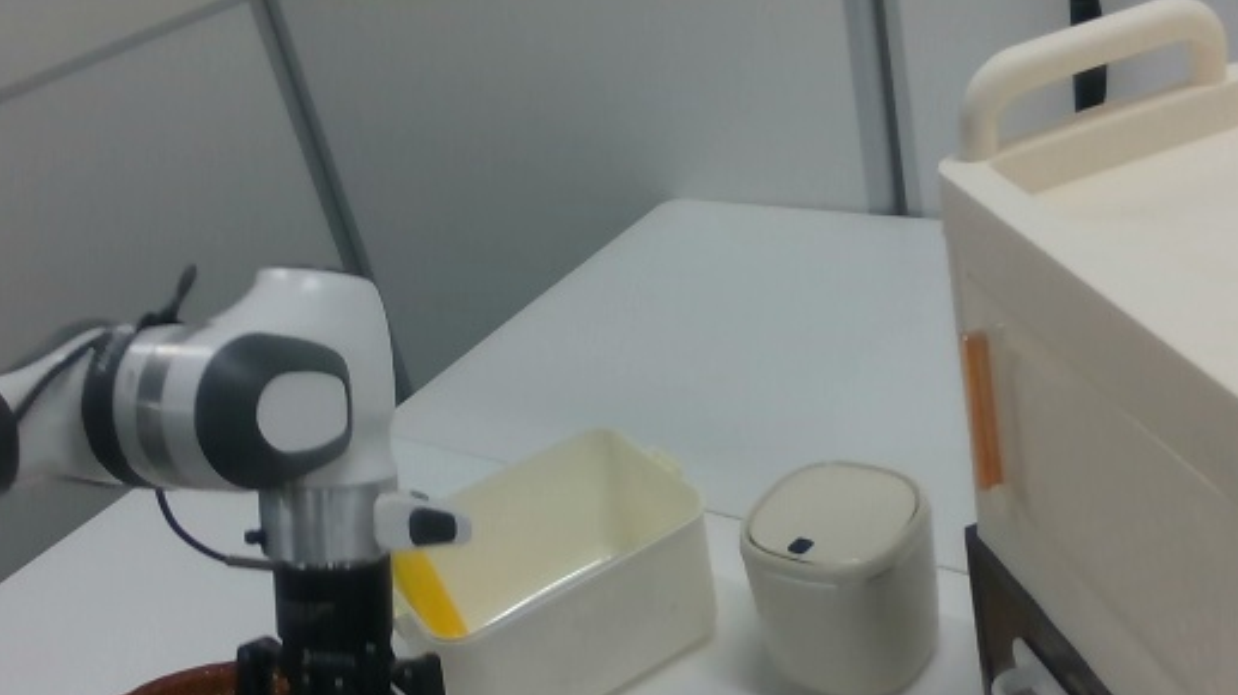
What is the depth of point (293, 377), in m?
0.819
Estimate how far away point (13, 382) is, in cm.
81.7
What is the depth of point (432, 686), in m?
0.926
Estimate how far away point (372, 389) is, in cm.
89.6
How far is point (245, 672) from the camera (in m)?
0.965
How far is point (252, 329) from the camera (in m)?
0.827
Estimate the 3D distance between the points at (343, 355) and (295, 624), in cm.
17.3
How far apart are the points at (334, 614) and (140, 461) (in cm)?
15.5
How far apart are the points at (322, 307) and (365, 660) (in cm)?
22.5
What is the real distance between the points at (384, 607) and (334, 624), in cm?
3.7
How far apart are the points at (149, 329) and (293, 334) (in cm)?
8.5
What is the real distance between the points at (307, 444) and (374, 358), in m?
0.090
